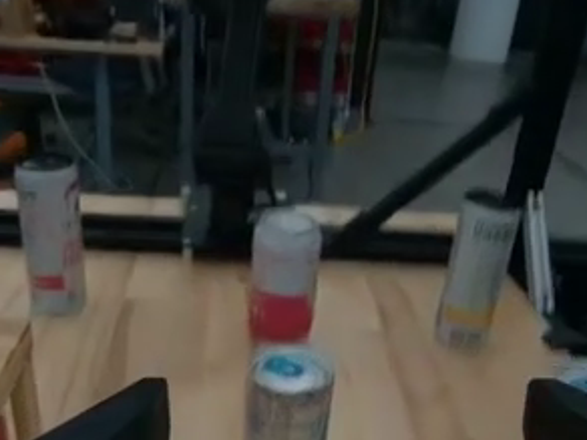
1. width check, the white can at pixel (47, 183) vs 10 cm: is it wider
no
2. Report the longest visible dimension of the white can at pixel (47, 183). Report lengths in cm. Roughly is fine. Use a full sentence.
In real life, the white can at pixel (47, 183) is about 16 cm long.
3. From this vantage point, how far off is the white can at pixel (47, 183) in cm? Roughly is fine. Use a full sentence.
The estimated depth of the white can at pixel (47, 183) from the camera is 60 cm.
